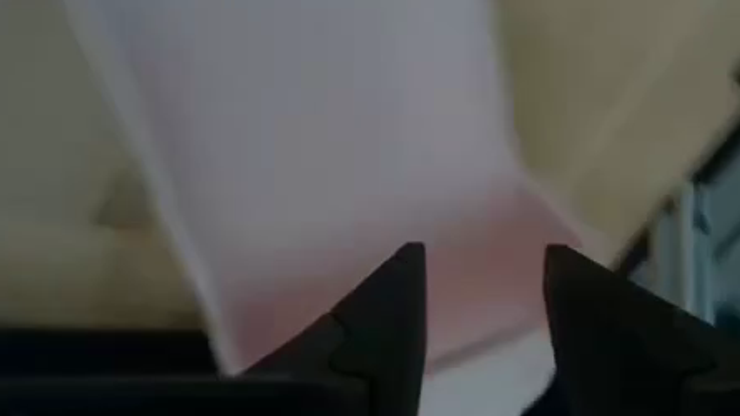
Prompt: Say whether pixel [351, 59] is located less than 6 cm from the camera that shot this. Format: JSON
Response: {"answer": false}

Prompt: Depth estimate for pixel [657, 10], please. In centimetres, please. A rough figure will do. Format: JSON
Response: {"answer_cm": 16}

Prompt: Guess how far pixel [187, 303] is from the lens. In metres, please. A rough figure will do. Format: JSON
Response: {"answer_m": 0.19}

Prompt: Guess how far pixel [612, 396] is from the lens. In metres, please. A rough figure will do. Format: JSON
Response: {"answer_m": 0.07}

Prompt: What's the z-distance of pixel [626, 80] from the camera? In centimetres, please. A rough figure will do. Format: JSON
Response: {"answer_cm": 18}

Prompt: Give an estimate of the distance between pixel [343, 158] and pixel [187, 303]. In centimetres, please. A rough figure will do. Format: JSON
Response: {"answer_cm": 7}

